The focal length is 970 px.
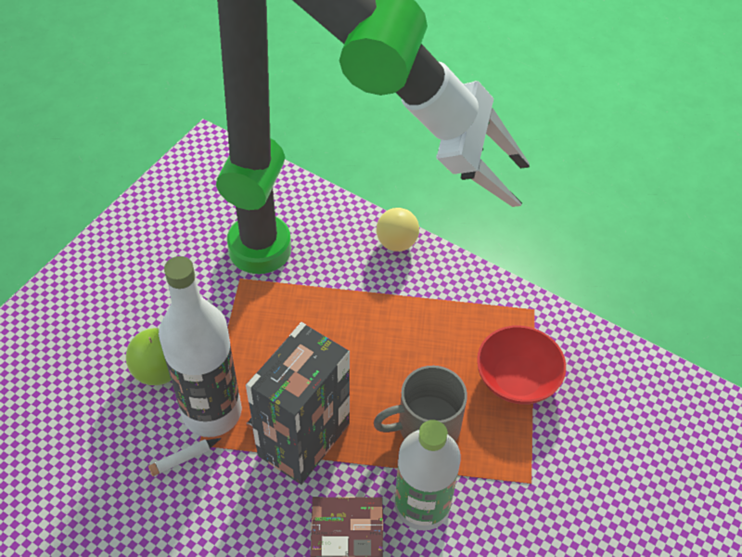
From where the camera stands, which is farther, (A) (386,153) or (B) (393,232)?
(A) (386,153)

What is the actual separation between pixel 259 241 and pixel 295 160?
142.1 centimetres

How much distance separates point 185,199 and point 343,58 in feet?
1.94

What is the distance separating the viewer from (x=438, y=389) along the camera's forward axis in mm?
1235

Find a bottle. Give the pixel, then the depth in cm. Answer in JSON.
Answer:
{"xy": [427, 476], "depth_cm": 104.5}

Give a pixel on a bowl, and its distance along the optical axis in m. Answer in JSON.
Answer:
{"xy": [521, 364], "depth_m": 1.285}

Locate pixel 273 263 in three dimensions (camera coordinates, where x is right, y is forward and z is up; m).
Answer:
(-0.137, 1.357, 0.021)

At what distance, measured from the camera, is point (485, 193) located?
2.67 metres

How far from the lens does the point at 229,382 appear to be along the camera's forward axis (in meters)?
1.15

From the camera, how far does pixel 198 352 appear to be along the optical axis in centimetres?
106.5

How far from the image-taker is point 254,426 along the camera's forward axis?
44.74 inches

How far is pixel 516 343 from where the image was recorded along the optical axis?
1.29 meters

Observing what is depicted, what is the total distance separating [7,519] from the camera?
3.770 ft

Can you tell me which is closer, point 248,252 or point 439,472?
point 439,472

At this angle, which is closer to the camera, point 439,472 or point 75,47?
point 439,472

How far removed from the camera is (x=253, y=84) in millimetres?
1110

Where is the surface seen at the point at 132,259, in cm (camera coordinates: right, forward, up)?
(-34.1, 138.4, 2.7)

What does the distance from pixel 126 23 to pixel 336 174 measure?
927mm

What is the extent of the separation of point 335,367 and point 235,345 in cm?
26.3
